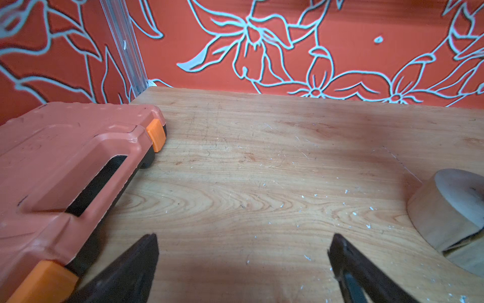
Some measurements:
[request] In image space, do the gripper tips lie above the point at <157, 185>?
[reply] no
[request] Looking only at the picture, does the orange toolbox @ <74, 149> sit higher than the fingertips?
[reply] yes
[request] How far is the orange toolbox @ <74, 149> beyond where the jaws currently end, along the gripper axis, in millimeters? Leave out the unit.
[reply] 108
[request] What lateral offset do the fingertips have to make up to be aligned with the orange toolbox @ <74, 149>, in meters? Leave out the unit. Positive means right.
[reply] -0.194
